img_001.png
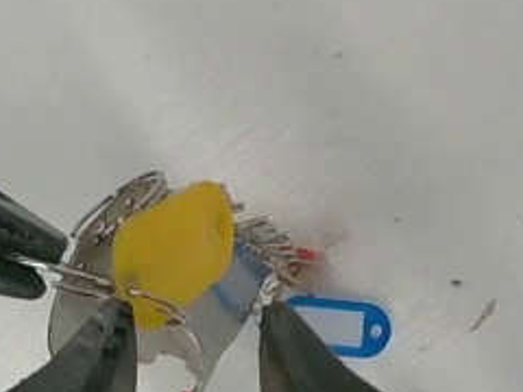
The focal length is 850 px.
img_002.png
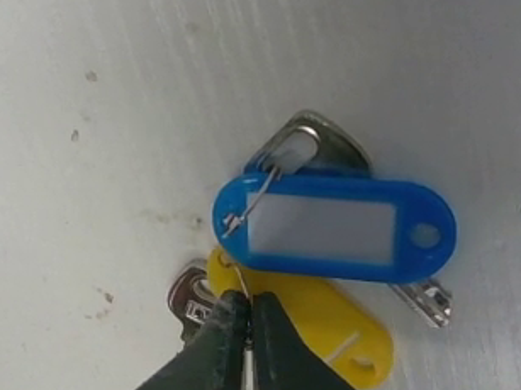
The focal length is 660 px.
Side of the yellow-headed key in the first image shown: left.
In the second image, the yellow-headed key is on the right.
